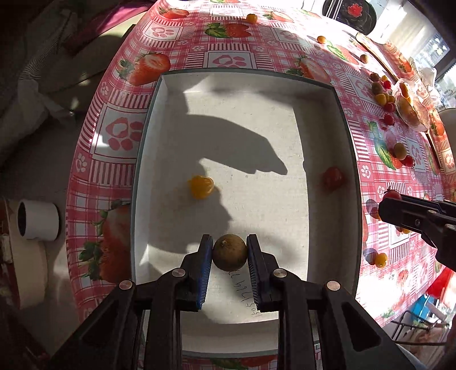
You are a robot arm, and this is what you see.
Q1. If a detector's box for the red tomato at <333, 178> landed squarely on the yellow tomato at <201, 186>, is the box displaced to the right or left of where it belongs?
A1. Left

Q2. Treating the picture as a map oriented with north at the top, which is further south: the yellow tomato at <201, 186> or the brown kiwi-like fruit at <230, 248>?
A2. The brown kiwi-like fruit

Q3. If this image were projected onto a thin translucent screen, which side of the yellow tomato at <201, 186> would the red tomato at <333, 178> seem to be on, left or right, to someone standing behind the screen?
A3. Left

